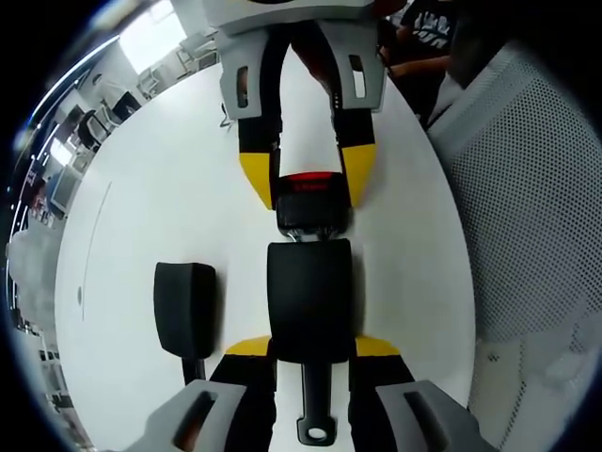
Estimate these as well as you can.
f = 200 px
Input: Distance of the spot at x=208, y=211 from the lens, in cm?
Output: Roughly 16.8 cm.
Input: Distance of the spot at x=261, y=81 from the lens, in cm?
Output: Roughly 8.8 cm.
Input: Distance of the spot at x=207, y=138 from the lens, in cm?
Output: Roughly 20.7 cm.
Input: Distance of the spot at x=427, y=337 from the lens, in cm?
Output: Roughly 11.1 cm.
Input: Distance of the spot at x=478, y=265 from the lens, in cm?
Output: Roughly 13.5 cm.
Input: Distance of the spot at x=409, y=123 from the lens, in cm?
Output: Roughly 17.5 cm.
